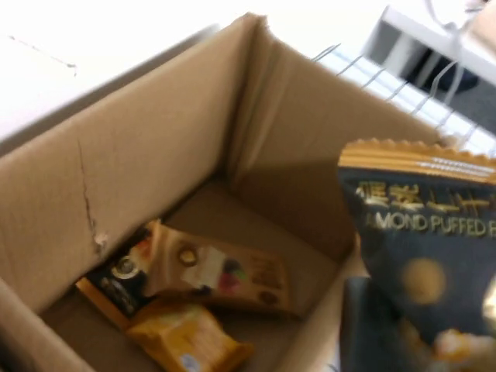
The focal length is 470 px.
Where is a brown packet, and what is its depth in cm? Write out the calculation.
Location: (200, 269)
Opposite edges: (155, 259), (289, 294)
Apparent span = sqrt((289 - 155)^2 + (294 - 259)^2) = 138 px
True span: about 12.7 cm
Depth = focal length * true span / apparent span = 470 * 12.7 / 138 = 43.3 cm
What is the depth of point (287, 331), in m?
0.421
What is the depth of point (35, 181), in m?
0.279
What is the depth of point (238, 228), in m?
0.484
